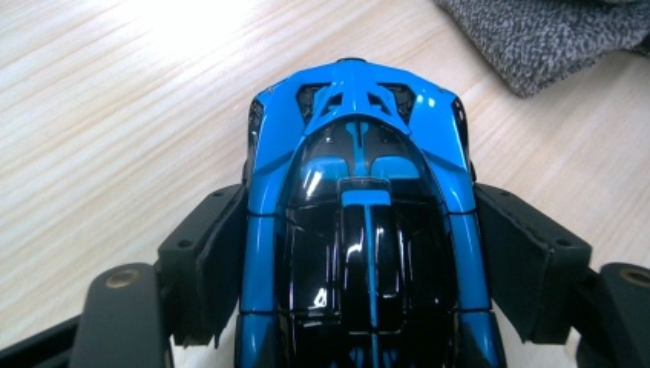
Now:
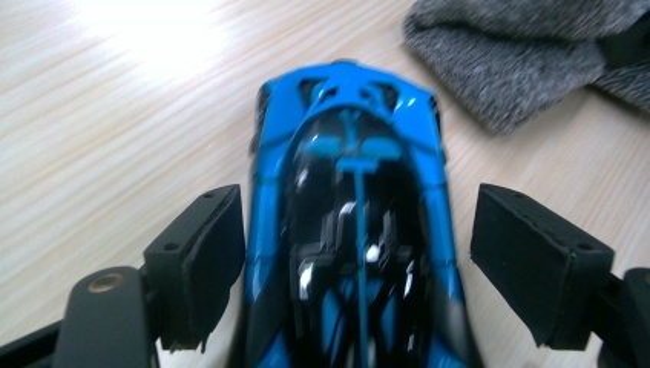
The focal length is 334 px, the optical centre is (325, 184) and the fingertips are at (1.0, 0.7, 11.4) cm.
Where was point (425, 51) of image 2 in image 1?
[453, 3]
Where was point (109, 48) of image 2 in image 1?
[116, 17]
